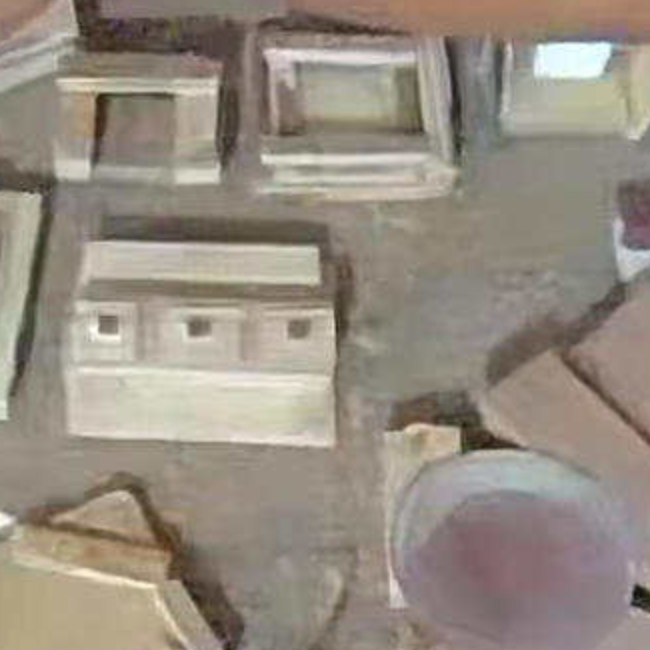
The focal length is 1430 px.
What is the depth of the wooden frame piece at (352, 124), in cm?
69.8
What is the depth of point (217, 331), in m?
0.624
